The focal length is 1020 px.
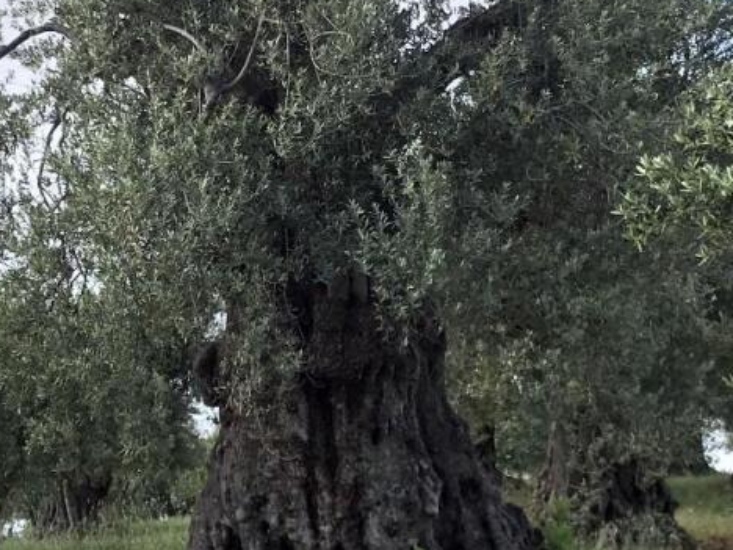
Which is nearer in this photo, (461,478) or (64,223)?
(64,223)

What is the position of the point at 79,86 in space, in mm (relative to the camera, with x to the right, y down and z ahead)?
(-3870, -2531, 13590)

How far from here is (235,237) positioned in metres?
11.3

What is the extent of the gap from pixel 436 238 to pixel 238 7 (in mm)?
4022

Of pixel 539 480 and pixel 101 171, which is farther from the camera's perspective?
pixel 539 480

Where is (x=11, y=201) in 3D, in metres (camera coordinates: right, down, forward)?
(-4.86, -1.01, 13.80)

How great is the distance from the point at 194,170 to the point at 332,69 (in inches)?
76.8

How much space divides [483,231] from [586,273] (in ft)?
8.61

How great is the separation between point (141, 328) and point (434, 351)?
5.33m

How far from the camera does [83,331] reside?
12388mm

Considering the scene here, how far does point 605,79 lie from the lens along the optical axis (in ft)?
41.2

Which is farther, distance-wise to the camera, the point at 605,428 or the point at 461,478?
the point at 605,428

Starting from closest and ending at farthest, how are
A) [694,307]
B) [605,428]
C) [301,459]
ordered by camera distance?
[301,459], [694,307], [605,428]

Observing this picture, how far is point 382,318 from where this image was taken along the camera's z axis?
12.0 m

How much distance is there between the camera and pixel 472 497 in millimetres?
15812

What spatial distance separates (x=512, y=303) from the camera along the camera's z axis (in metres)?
13.8

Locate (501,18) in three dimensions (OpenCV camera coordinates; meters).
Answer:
(1.82, -3.44, 13.71)

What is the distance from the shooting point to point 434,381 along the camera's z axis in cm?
1600

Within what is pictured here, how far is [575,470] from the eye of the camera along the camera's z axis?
29108 mm

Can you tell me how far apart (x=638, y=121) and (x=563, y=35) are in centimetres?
157

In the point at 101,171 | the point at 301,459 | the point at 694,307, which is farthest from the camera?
the point at 694,307

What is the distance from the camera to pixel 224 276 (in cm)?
1127

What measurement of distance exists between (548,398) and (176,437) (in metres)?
13.4
